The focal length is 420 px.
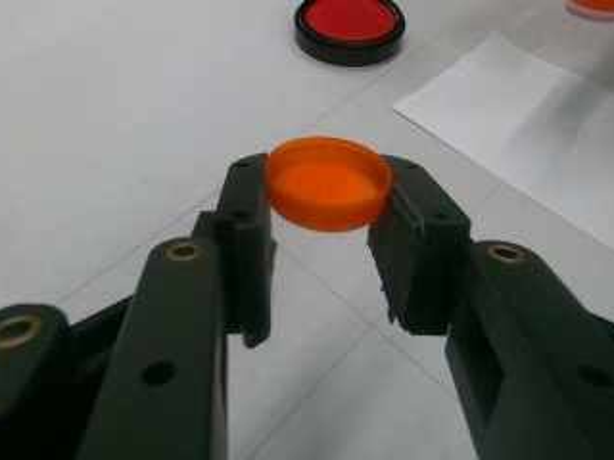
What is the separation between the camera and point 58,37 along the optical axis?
25.7cm

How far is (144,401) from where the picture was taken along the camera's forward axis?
0.163 feet

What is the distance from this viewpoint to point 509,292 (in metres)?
0.070

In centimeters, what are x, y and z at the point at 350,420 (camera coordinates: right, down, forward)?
(1.4, 6.4, 14.0)

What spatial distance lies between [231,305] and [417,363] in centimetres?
9.2

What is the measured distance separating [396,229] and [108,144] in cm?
16.9

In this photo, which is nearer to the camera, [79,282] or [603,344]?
[603,344]

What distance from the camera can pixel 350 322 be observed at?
0.160 m

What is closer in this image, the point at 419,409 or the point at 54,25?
the point at 419,409

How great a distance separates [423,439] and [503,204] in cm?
11.3

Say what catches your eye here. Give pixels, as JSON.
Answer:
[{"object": "cap", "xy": [329, 183]}]

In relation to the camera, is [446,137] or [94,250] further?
[446,137]

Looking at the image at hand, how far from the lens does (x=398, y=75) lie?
0.247m

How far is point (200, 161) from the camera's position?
7.98 inches

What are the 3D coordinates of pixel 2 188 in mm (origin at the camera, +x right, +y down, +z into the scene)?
(-142, -19, 188)

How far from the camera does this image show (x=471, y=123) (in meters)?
0.226

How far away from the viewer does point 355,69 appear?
0.817ft

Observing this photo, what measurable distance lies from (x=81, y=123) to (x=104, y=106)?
16 millimetres
